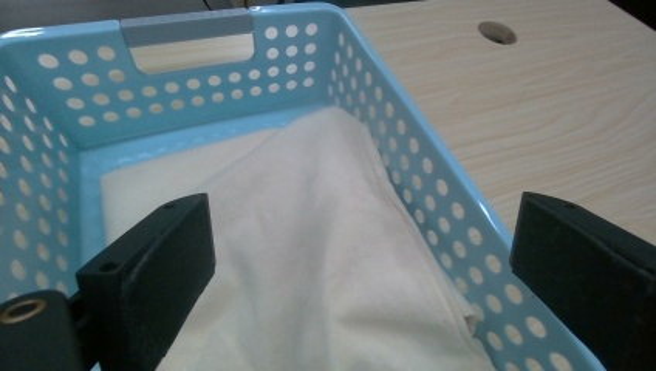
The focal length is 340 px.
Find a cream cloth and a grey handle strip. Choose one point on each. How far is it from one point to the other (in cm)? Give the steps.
Cream cloth: at (328, 297), depth ≈ 18.3 cm
Grey handle strip: at (189, 27), depth ≈ 21.4 cm
Offset across the image ≈ 18.6 cm
Depth offset = 21.4 − 18.3 = 3.1 cm
Straight-line distance = √(offset across the image² + depth offset²) = √(18.6² + 3.1²) = 18.9 cm
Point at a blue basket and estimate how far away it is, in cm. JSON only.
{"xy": [96, 116], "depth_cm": 23.1}
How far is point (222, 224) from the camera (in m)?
0.188
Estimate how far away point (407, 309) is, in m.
0.175
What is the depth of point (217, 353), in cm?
15.3
